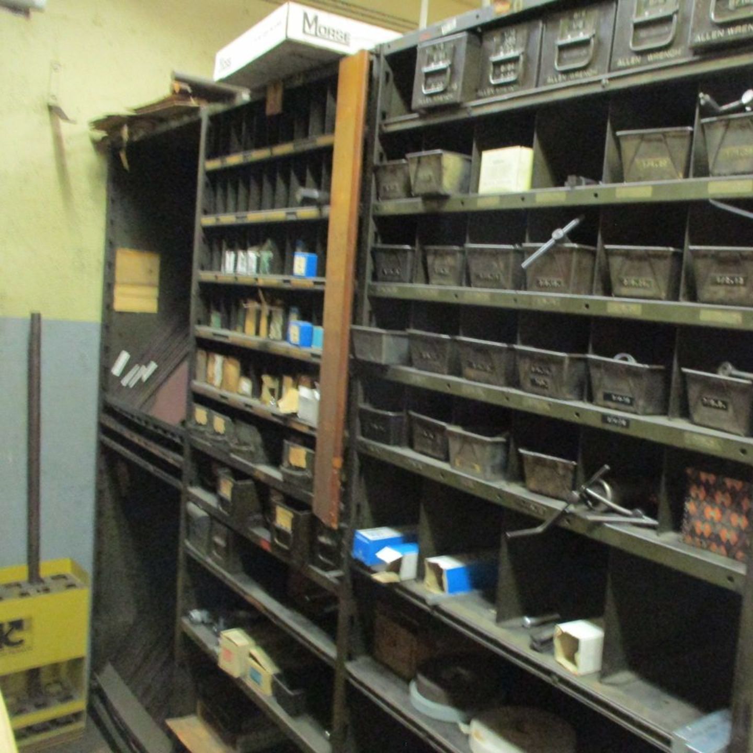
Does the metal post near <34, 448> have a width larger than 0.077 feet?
Yes.
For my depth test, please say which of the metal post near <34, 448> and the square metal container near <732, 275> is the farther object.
The metal post.
